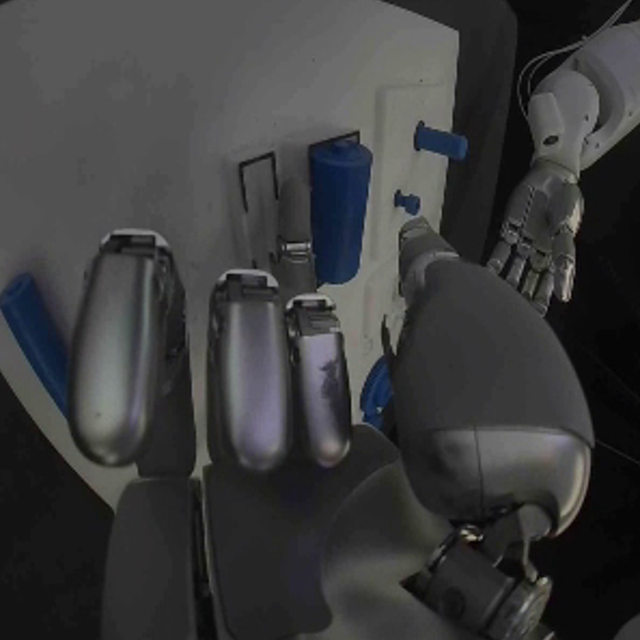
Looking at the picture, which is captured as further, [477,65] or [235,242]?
[477,65]

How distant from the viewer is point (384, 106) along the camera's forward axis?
173 millimetres

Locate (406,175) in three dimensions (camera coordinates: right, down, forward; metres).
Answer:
(0.073, -0.098, 0.224)

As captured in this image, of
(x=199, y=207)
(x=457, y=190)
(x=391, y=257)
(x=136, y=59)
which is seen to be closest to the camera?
(x=136, y=59)

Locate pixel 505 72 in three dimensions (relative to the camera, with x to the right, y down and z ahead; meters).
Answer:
(0.364, -0.384, 0.401)

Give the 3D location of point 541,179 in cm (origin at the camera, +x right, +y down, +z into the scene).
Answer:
(26.5, -12.6, 26.1)

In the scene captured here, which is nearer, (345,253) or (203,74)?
(203,74)

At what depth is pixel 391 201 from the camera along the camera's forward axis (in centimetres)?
22.0

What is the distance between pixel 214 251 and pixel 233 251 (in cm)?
1.1

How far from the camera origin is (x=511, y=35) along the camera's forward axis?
37.9 centimetres

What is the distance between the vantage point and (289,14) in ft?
0.351

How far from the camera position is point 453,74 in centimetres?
24.1

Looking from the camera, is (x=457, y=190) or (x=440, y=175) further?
(x=457, y=190)

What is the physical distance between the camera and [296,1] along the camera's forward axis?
0.347 ft

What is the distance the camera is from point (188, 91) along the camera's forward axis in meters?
0.094

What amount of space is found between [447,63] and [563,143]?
18.0 cm

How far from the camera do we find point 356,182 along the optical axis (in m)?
0.132

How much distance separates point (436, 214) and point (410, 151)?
11.9 centimetres

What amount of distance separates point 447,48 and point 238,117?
24.2 cm

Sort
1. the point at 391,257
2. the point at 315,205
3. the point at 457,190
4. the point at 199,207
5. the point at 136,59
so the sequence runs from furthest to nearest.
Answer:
the point at 457,190, the point at 391,257, the point at 315,205, the point at 199,207, the point at 136,59

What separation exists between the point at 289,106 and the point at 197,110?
1.97 inches

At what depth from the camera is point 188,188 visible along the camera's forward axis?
11.1cm

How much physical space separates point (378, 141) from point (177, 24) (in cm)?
14.5
